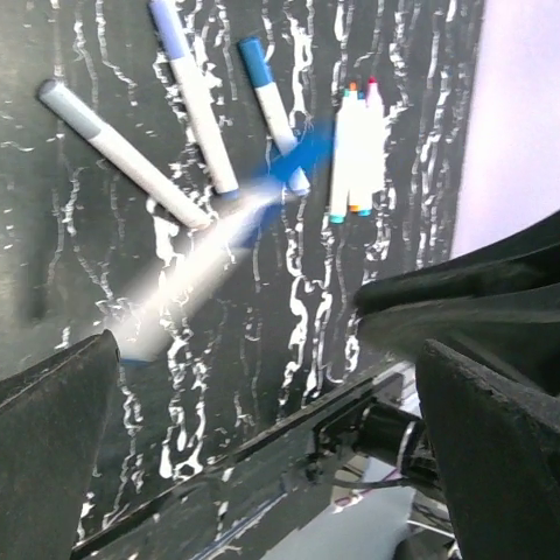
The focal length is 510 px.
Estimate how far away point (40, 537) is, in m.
0.102
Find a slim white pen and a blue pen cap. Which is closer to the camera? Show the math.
Slim white pen: at (61, 99), depth ≈ 23.3 cm
Blue pen cap: at (249, 46), depth ≈ 32.3 cm
Depths: 23.3 < 32.3
Closer: slim white pen
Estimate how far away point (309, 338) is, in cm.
46.4
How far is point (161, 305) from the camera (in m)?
0.317
